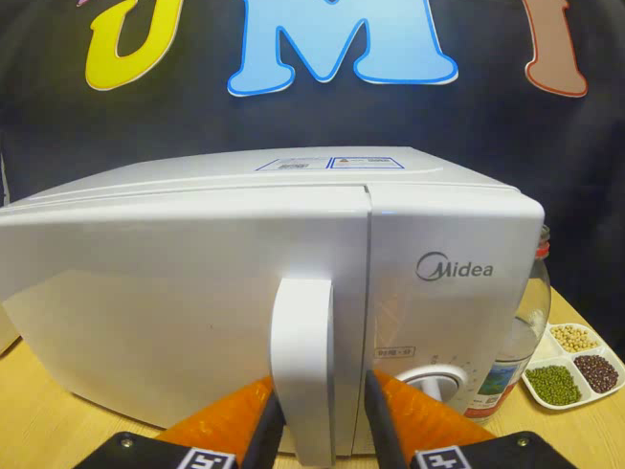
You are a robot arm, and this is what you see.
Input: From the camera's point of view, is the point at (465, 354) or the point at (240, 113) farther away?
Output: The point at (240, 113)
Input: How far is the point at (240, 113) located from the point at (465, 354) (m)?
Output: 0.459 metres
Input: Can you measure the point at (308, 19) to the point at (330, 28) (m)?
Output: 0.040 metres
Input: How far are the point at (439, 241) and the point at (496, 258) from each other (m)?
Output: 0.024 metres
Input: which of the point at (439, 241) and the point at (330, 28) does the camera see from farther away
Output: The point at (330, 28)
